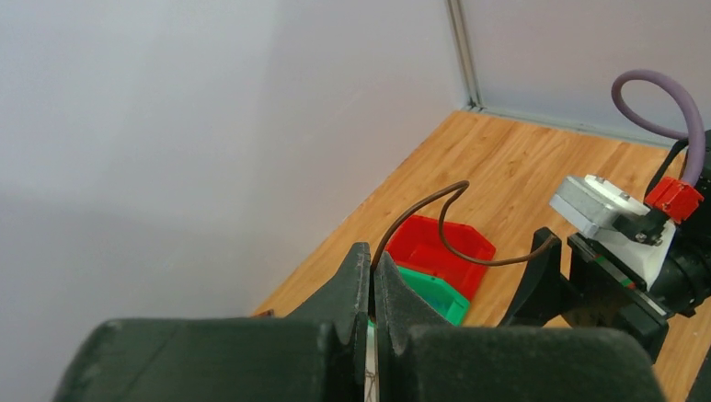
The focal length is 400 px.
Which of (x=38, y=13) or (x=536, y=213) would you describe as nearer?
(x=38, y=13)

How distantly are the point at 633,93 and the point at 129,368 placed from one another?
3.376 feet

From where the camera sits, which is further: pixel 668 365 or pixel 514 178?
pixel 514 178

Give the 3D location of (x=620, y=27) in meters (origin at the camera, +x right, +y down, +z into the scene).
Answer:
(0.520, -0.342, 0.752)

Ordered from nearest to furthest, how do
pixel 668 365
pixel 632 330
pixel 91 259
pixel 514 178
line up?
pixel 632 330 → pixel 668 365 → pixel 91 259 → pixel 514 178

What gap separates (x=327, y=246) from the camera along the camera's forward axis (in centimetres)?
93.4

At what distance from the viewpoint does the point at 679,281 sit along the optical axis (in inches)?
10.27

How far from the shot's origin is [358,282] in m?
0.105

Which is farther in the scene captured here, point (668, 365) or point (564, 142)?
point (564, 142)

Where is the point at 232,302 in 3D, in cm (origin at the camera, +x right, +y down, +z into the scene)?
(-25.7, 21.2, 83.9)

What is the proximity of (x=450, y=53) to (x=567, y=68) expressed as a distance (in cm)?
29.8

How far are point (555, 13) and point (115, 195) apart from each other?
91.1 centimetres

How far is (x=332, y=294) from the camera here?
0.316 feet

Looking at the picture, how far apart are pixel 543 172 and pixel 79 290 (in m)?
0.892

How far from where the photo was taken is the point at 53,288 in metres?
0.622

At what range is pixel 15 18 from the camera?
509mm

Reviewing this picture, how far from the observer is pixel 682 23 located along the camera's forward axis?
676 millimetres

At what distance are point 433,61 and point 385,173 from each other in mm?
312

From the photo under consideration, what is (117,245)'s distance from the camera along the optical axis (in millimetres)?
664

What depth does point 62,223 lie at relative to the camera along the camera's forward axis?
0.605 m

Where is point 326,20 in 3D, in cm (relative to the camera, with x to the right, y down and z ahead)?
(-5.7, -35.3, 78.3)

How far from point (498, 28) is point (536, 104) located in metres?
0.220

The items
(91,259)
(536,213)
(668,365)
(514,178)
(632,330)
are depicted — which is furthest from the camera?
(514,178)
